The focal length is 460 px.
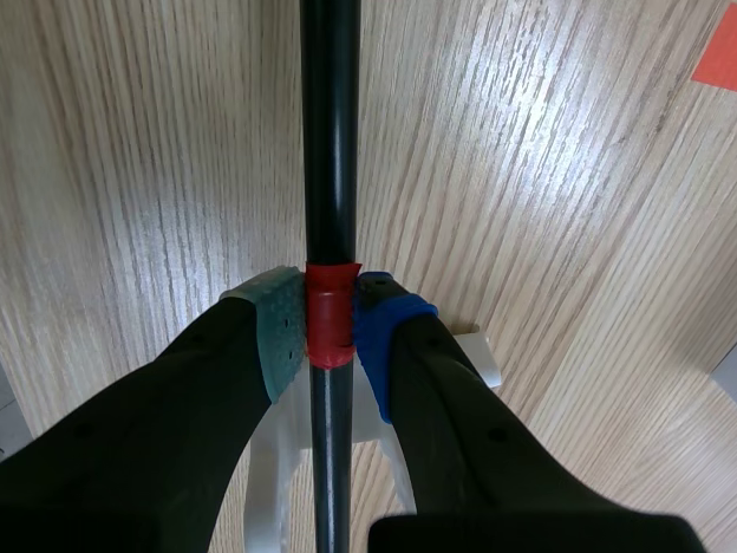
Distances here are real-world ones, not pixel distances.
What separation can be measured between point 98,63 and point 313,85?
0.06 m

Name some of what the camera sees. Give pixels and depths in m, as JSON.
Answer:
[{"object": "thin black rod", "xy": [328, 135], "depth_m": 0.090}]

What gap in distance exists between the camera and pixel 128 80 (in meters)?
0.11

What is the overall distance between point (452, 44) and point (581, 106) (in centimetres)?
4.1

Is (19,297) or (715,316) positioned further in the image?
(715,316)

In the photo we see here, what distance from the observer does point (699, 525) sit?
0.29m

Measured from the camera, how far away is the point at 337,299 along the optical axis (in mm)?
103

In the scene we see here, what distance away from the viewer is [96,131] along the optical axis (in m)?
0.11

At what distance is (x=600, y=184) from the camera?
5.42 inches

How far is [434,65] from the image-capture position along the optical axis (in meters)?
0.11

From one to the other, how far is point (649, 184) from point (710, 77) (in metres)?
0.03

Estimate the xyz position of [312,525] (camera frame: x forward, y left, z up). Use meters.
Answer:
(0.238, 0.029, -0.129)

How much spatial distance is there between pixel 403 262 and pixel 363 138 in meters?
0.04

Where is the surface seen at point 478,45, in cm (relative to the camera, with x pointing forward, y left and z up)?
(11.1, -2.7, 5.6)

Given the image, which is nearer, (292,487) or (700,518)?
(292,487)

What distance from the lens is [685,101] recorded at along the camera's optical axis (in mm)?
125

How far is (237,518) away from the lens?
0.737 ft

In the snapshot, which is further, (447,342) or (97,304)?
(97,304)
